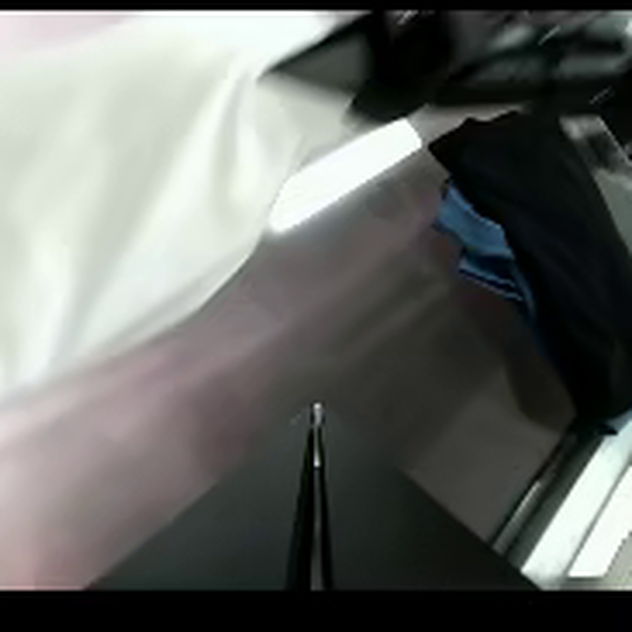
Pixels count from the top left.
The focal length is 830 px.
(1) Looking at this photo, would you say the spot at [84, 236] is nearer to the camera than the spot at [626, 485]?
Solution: Yes.
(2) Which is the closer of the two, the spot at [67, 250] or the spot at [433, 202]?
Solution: The spot at [67, 250].
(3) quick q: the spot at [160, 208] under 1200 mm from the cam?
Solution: Yes.
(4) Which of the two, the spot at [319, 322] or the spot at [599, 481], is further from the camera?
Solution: The spot at [599, 481].
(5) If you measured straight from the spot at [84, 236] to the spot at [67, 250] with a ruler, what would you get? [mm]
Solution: 18 mm.
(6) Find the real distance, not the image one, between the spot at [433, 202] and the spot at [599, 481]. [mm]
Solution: 322 mm.
